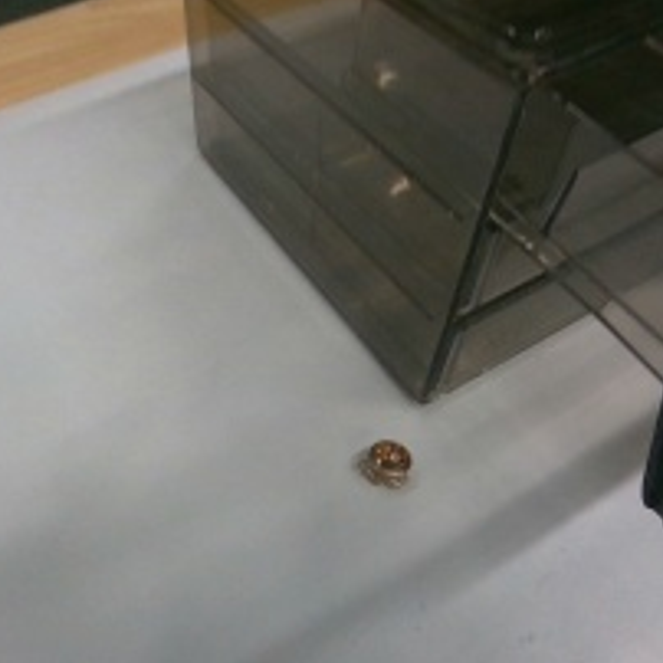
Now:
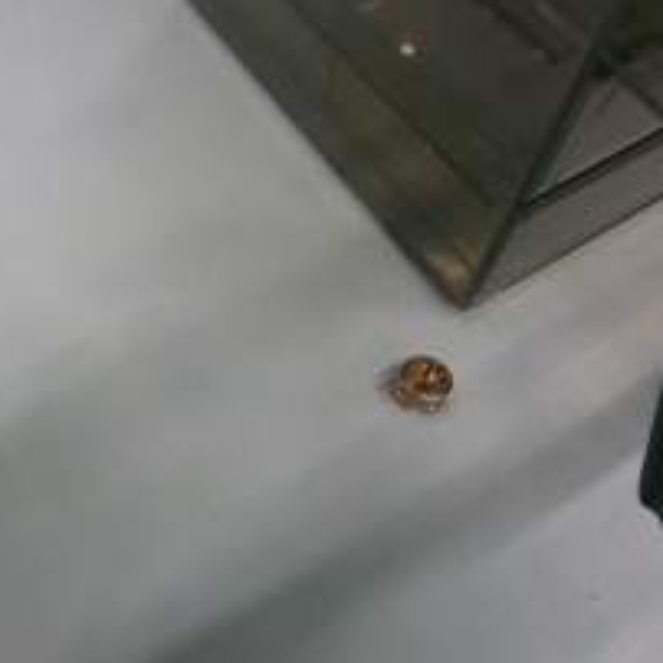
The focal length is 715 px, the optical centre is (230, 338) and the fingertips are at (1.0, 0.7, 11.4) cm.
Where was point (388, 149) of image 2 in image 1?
[359, 275]
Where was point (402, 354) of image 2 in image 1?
[371, 439]
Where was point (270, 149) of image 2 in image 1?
[267, 274]
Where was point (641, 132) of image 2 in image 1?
[529, 275]
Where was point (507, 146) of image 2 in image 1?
[437, 277]
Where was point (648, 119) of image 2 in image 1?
[532, 265]
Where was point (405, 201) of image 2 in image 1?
[375, 316]
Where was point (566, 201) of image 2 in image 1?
[488, 321]
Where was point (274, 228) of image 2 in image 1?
[268, 337]
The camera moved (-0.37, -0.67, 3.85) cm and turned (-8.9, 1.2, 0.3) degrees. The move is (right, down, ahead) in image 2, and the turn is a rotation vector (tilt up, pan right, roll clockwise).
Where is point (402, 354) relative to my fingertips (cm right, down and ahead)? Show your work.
In image 1: (371, 439)
Lens distortion: small
Without the rotation = (371, 439) rotated by (8.9, -1.2, -0.3) degrees = (354, 326)
Disparity in x = 354 − 402 = -48 px
Pixels from centre = 354 − 230 = 124 px
Depth = (focal length × move right − pixels from centre × move ahead) / disparity = (715 × (-0.37) − 124 × 3.85) / (-48) = (-264.55 − 477.4) / (-48) = -741.95 / (-48) = 15.5 cm
Right of the camera = (x − centre x) × depth / focal length = (402 − 230) × 15.5 / 715 = 3.7 cm
Down from the camera = (y − centre y) × depth / focal length = (354 − 338) × 15.5 / 715 = 0.3 cm
Offset = (right, down, depth) − fingertips = (3.7, 0.3, 15.5) − (1.0, 0.7, 11.4) = (2.7, -0.4, 4.1) cm
Would the fingertips close on that exact spot? no
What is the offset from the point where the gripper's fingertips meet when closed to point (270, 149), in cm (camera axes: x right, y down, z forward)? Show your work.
In image 1: (267, 274)
Lens distortion: small
Without the rotation = (267, 274) rotated by (8.9, -1.2, -0.3) degrees = (252, 159)
Disparity in x = 252 − 270 = -18 px
Pixels from centre = 252 − 230 = 22 px
Depth = (focal length × move right − pixels from centre × move ahead) / disparity = (715 × (-0.37) − 22 × 3.85) / (-18) = (-264.55 − 84.7) / (-18) = -349.25 / (-18) = 19.4 cm
Right of the camera = (x − centre x) × depth / focal length = (270 − 230) × 19.4 / 715 = 1.1 cm
Down from the camera = (y − centre y) × depth / focal length = (149 − 338) × 19.4 / 715 = -5.1 cm
Offset = (right, down, depth) − fingertips = (1.1, -5.1, 19.4) − (1.0, 0.7, 11.4) = (0.1, -5.8, 8.0) cm
Would the fingertips close on that exact spot? no
